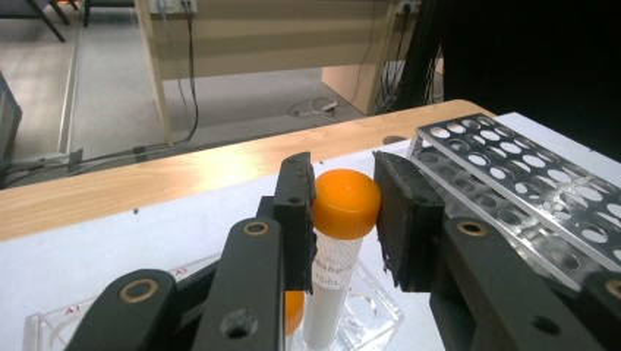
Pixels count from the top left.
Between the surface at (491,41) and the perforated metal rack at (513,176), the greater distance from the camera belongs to the surface at (491,41).
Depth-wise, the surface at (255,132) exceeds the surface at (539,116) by 672 millimetres.
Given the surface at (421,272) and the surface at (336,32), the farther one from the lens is the surface at (336,32).
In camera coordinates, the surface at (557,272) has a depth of 227 millimetres.
